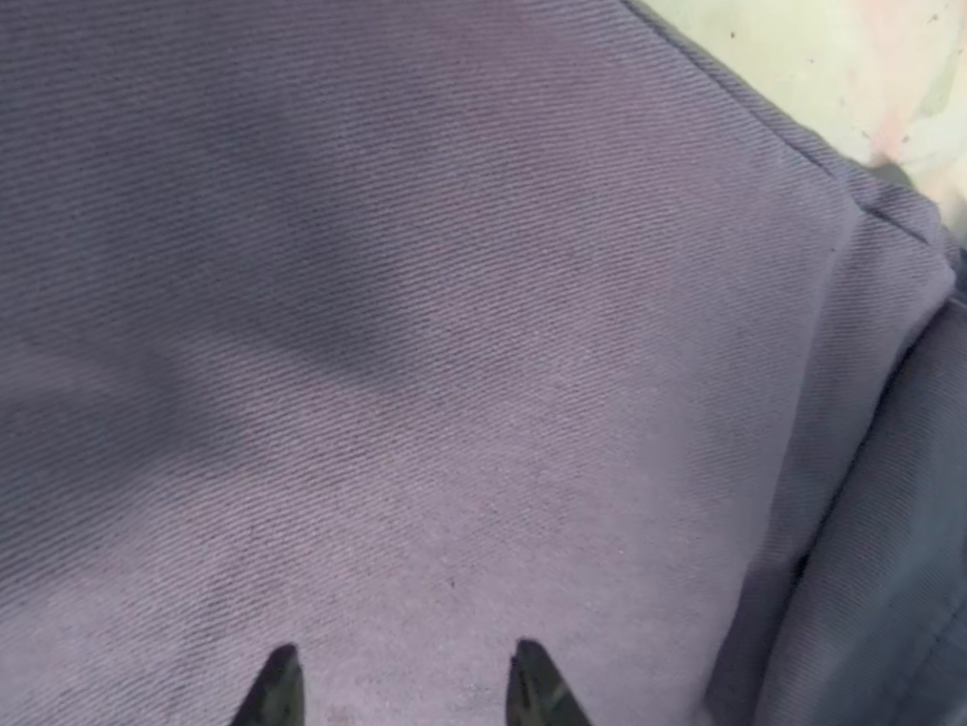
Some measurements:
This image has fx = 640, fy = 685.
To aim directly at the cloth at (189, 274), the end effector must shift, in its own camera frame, up.
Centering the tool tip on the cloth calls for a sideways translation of 37 mm left.
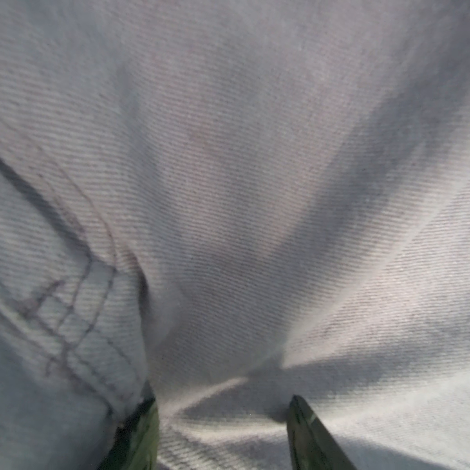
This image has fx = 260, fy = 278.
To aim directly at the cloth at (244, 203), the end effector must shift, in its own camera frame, up.
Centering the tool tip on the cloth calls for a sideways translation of 8 mm right.
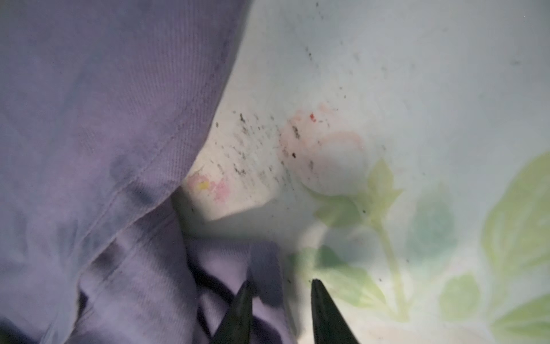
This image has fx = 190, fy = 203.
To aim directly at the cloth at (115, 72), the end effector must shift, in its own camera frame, up.
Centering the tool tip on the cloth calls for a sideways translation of 76 mm left.
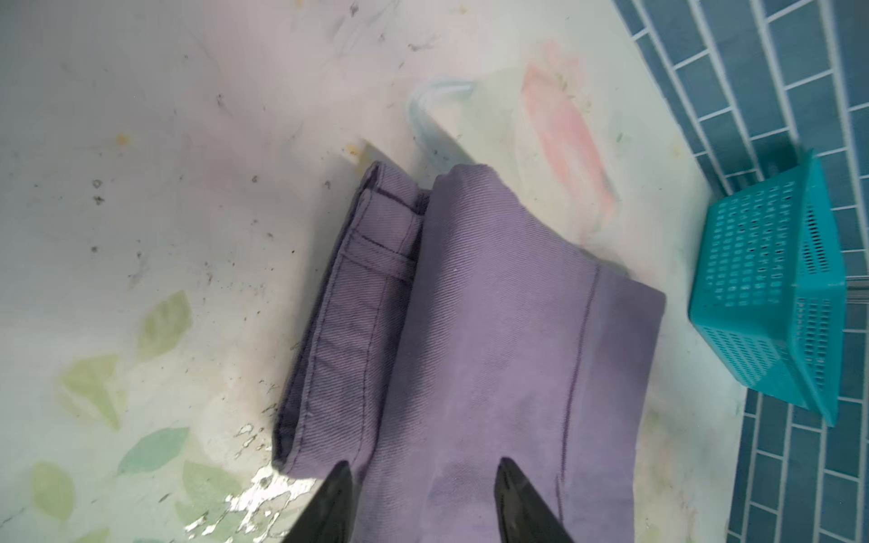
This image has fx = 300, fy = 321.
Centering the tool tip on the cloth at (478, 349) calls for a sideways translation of 34 mm right.
